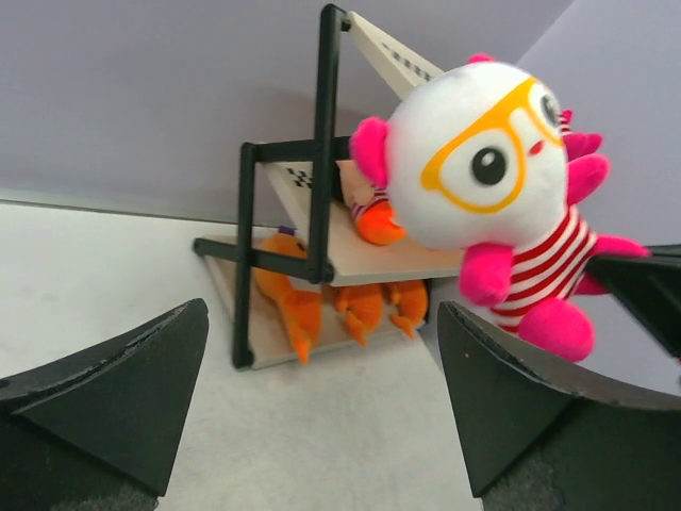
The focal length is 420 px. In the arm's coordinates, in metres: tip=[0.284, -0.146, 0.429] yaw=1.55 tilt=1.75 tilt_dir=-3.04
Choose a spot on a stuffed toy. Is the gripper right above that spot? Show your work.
Stuffed toy: pixel (469, 159)
Spot straight below the gripper: below the picture
Error right in the picture ≈ 0.053 m
Error up in the picture ≈ 0.097 m
Picture right, in the arm's axes = (cos(yaw), sin(yaw)) = (cos(1.55), sin(1.55)) = (0.021, 1.000)
Picture up, in the arm's axes = (-sin(yaw), cos(yaw)) = (-1.000, 0.021)
Move = error right · picture right + error up · picture up = 0.053 · (0.021, 1.000) + 0.097 · (-1.000, 0.021) = (-0.096, 0.055) m
Goal = tip + move = (0.284, -0.146) + (-0.096, 0.055) = (0.188, -0.091) m
Distance to move = √((-0.096)² + 0.055²) = 0.111 m
Lined up (within 0.02 m)? 0.111 ≥ 0.02, so no
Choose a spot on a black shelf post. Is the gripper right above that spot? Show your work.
Black shelf post: pixel (327, 148)
Spot straight below the gripper: below the picture
Error right in the picture ≈ 0.037 m
Error up in the picture ≈ 0.345 m
Picture right, in the arm's axes = (cos(yaw), sin(yaw)) = (cos(1.55), sin(1.55)) = (0.021, 1.000)
Picture up, in the arm's axes = (-sin(yaw), cos(yaw)) = (-1.000, 0.021)
Move = error right · picture right + error up · picture up = 0.037 · (0.021, 1.000) + 0.345 · (-1.000, 0.021) = (-0.344, 0.044) m
Goal = tip + move = (0.284, -0.146) + (-0.344, 0.044) = (-0.060, -0.102) m
Distance to move = √((-0.344)² + 0.044²) = 0.347 m
Lined up (within 0.02 m)? 0.347 ≥ 0.02, so no
